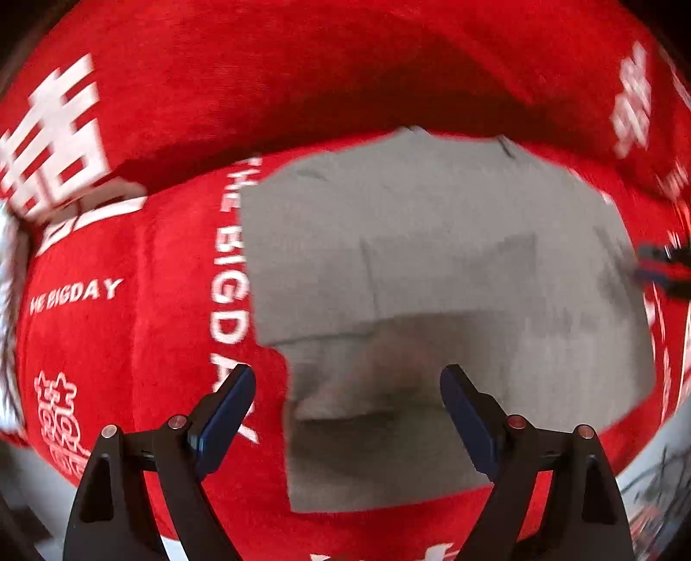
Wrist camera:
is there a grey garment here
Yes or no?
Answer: Yes
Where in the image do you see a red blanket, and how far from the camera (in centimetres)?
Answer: (143, 337), 23.2 centimeters
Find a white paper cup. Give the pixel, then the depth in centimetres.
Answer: Not in view
